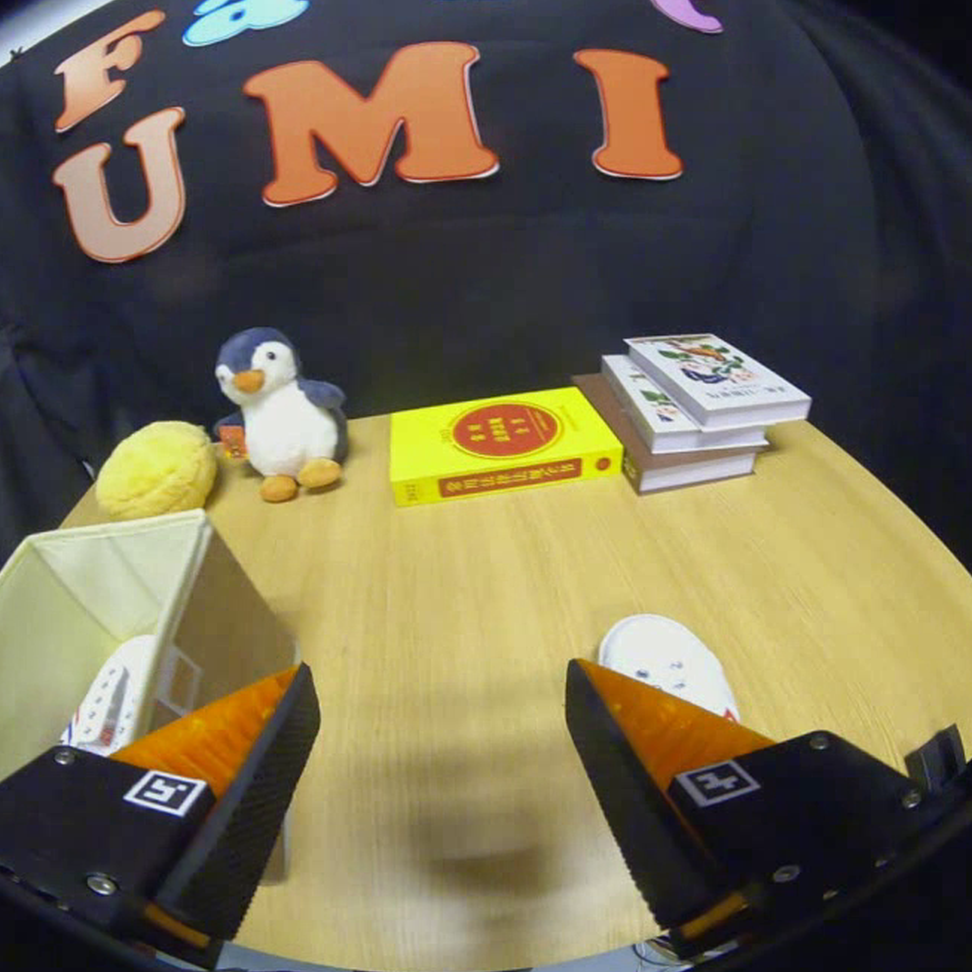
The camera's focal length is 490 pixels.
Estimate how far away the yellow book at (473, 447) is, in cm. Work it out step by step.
True span ~ 25.7 cm
Edge pixels: (390, 461), (608, 427)
Span in pixels = sqrt((608 - 390)**2 + (461 - 427)**2) = 221 px
Depth = focal length * true span / span in pixels = 490 * 25.7 / 221 = 57.0 cm
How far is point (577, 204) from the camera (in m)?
0.616
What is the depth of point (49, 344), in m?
0.749
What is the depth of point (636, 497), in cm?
48.9
